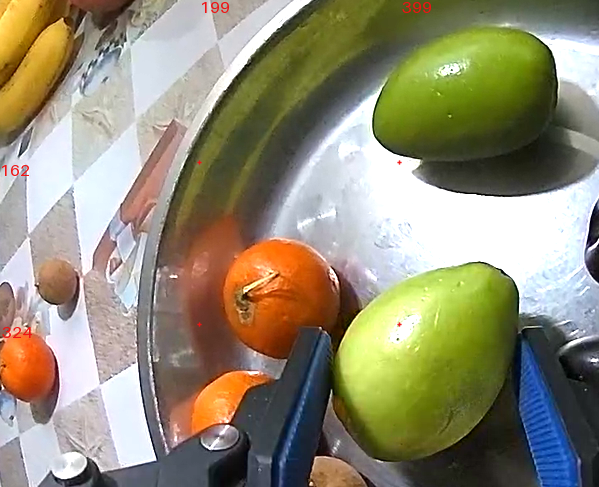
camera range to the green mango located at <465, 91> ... 11.8 cm
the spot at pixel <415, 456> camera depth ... 11.1 cm
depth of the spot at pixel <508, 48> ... 11.2 cm
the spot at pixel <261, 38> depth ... 16.7 cm
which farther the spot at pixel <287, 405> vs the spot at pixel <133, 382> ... the spot at pixel <133, 382>
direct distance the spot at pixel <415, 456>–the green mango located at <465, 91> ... 9.0 cm
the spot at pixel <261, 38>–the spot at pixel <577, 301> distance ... 13.2 cm
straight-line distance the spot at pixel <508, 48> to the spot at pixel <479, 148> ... 2.8 cm
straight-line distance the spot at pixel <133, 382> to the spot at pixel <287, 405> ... 15.8 cm
